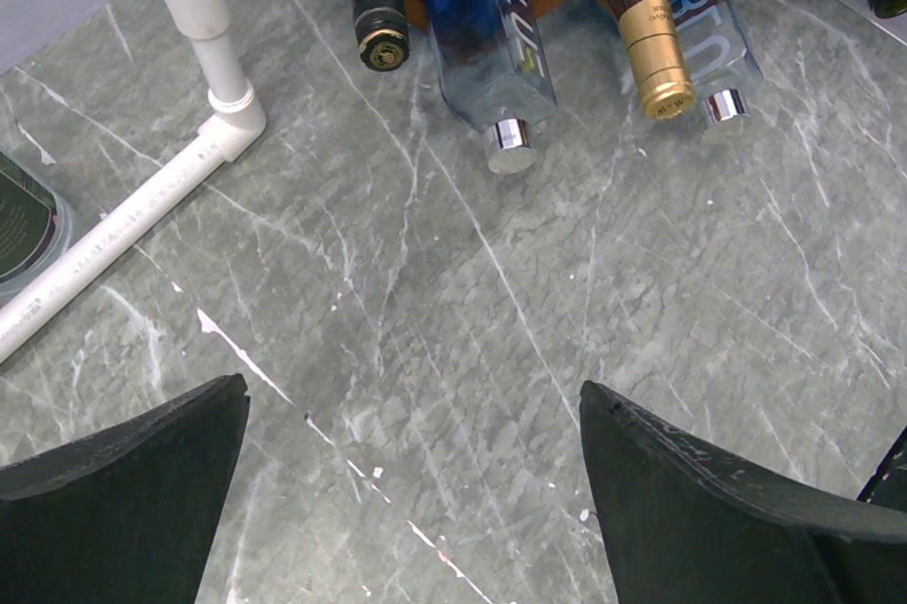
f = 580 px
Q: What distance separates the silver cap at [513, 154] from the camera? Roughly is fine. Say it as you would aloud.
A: thirty-eight centimetres
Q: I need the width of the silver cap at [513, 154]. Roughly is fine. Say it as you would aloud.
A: three centimetres
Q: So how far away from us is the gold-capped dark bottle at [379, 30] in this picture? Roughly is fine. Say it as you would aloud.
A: thirty-one centimetres
